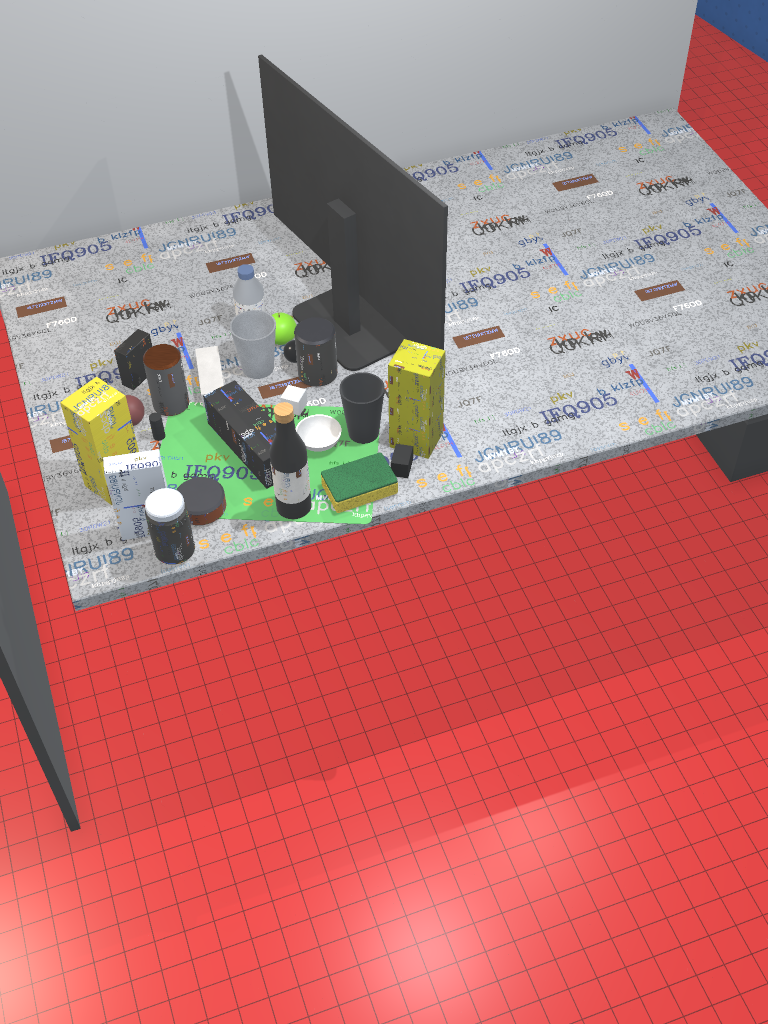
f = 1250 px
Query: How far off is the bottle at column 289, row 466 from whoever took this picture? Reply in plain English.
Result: The distance from the camera to the bottle at column 289, row 466 comes out to 2.00m.
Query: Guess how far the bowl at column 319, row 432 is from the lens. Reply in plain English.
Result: Relative to the camera, the bowl at column 319, row 432 sits at a depth of 2.23m.
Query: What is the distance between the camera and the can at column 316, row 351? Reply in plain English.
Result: The distance from the camera to the can at column 316, row 351 is 2.24m.
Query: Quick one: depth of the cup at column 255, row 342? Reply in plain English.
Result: As far as I can tell, the cup at column 255, row 342 is 2.24m from the camera.
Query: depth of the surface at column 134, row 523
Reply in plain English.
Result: The surface at column 134, row 523 appears at a camera distance of 2.05m.
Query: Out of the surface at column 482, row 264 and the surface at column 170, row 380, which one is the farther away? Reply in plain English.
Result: In terms of distance to the camera, between the surface at column 482, row 264 and the surface at column 170, row 380 the larger belongs to the surface at column 482, row 264.
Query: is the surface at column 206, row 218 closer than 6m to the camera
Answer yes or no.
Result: Yes
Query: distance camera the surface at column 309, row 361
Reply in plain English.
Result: Along the camera's viewing axis, the surface at column 309, row 361 is 2.26m out.
